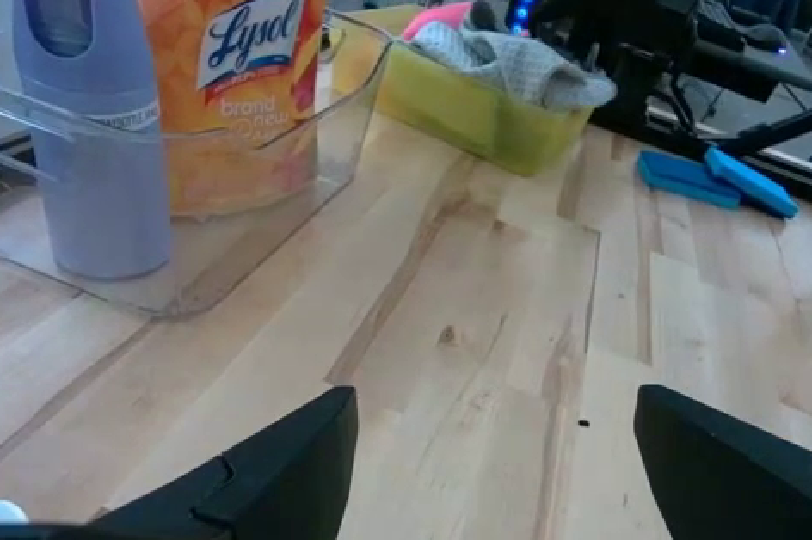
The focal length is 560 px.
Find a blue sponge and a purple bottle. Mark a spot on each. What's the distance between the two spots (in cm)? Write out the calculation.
Blue sponge: at (730, 169), depth ≈ 60.1 cm
Purple bottle: at (79, 40), depth ≈ 22.1 cm
Offset in the image plane ≈ 45.5 cm
Depth offset = 60.1 − 22.1 = 38.0 cm
Straight-line distance = √(offset in the image plane² + depth offset²) = √(45.5² + 38.0²) = 59.3 cm
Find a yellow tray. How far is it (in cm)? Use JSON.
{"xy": [516, 133], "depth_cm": 50.3}
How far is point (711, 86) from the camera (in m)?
1.076
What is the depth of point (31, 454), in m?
0.213
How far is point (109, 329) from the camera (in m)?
0.268
